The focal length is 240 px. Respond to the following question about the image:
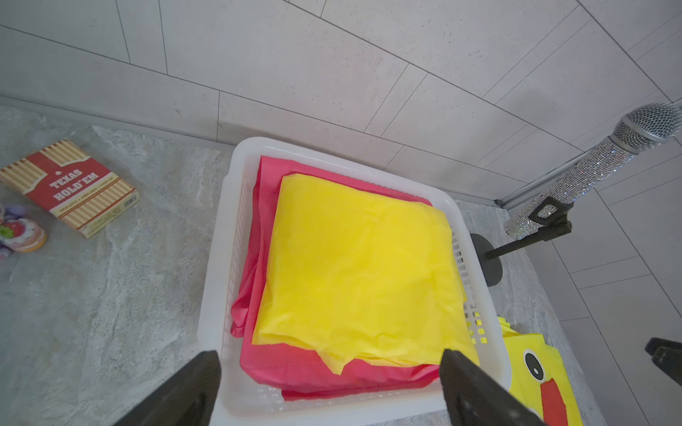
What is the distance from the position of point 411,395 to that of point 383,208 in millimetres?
183

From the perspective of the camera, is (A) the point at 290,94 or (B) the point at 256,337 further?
(A) the point at 290,94

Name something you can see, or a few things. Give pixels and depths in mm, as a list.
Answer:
- card box (69,188): 247 mm
- pink raincoat (295,372): 208 mm

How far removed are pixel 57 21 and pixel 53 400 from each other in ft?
1.091

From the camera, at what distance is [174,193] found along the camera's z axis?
31.0cm

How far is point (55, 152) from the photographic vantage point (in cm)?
25.7

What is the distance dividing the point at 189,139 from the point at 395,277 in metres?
0.345

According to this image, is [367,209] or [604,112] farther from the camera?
[604,112]

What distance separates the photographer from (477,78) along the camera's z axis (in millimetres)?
363

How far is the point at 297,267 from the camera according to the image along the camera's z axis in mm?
232

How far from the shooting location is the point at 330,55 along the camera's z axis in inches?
12.04

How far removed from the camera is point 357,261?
0.259m

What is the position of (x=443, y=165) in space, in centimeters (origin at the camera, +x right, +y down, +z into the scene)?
(24.7, -11.4, 53.6)

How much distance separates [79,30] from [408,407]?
1.567ft

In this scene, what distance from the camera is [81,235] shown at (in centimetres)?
25.0

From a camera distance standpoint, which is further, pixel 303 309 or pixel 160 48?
pixel 160 48

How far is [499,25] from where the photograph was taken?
0.299m

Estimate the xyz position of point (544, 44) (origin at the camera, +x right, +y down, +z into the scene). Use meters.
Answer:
(0.289, -0.227, 0.327)
